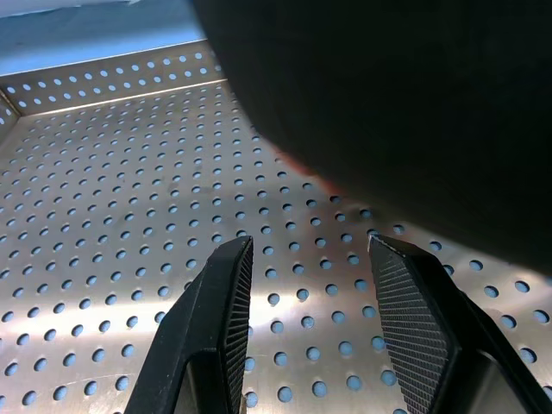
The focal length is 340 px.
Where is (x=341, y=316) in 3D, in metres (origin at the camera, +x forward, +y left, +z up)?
(0.174, -0.036, -0.056)

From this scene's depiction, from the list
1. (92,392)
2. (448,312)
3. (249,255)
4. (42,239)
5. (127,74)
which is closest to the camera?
(448,312)

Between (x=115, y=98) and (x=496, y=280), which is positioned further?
(x=115, y=98)

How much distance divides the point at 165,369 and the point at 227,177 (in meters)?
0.201

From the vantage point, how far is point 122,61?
0.310 metres

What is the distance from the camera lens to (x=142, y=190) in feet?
0.838

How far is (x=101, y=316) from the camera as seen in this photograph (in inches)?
7.55

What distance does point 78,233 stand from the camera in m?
0.235

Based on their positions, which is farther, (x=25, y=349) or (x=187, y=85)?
(x=187, y=85)

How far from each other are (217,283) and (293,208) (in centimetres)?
15.5

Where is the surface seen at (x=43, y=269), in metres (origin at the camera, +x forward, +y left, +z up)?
(0.219, 0.148, -0.041)

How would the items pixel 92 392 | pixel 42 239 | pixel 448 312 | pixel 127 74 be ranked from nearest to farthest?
pixel 448 312, pixel 92 392, pixel 42 239, pixel 127 74

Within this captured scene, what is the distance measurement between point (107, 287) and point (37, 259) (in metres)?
0.063

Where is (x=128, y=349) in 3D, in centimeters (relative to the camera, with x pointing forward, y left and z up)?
(17.8, 7.5, -7.5)

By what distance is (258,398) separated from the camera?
153 mm

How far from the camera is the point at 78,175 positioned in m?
0.278

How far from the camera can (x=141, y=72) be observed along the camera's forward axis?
0.319 meters

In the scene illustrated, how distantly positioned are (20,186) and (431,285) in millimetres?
319

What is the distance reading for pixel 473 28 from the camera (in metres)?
0.062

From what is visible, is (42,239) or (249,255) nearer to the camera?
(249,255)

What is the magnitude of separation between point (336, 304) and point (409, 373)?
10.4 centimetres

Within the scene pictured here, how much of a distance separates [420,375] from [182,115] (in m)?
0.294

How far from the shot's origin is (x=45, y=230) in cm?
24.4
